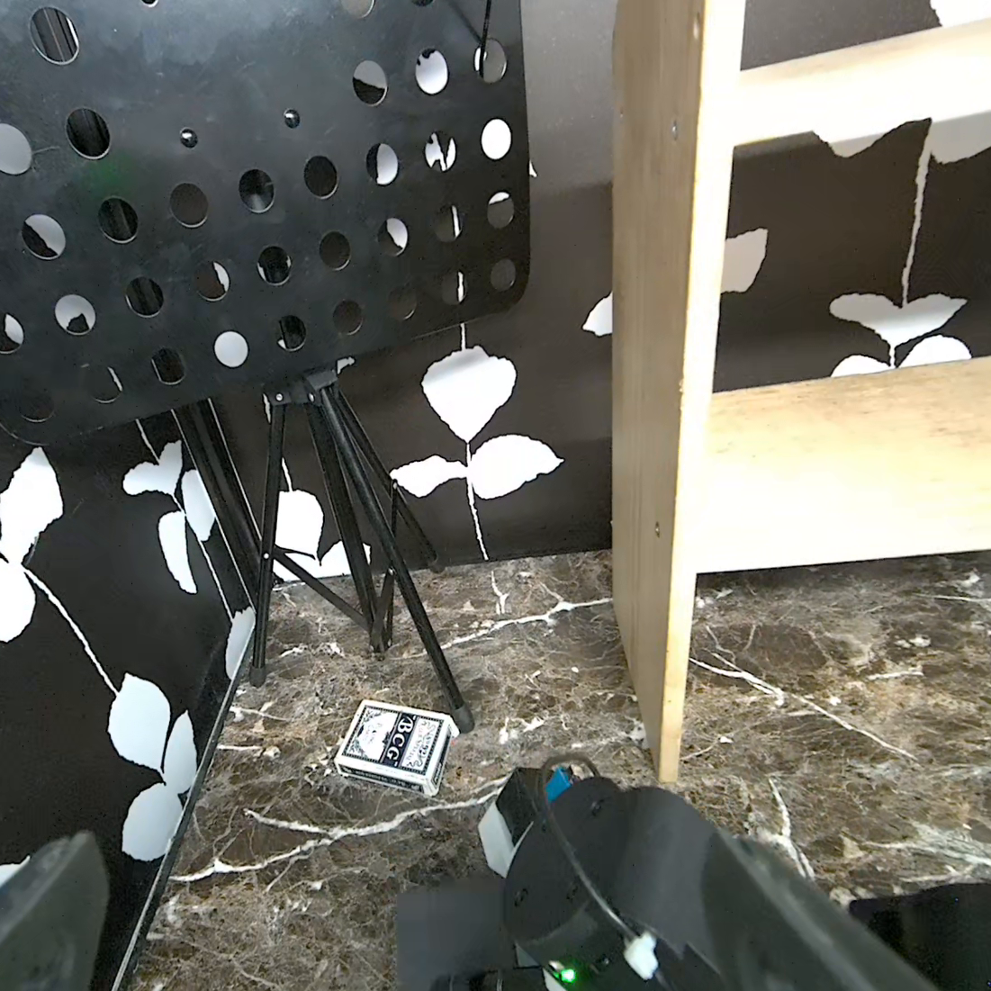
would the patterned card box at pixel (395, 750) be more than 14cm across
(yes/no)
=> no
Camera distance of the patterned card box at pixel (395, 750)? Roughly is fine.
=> 0.53m
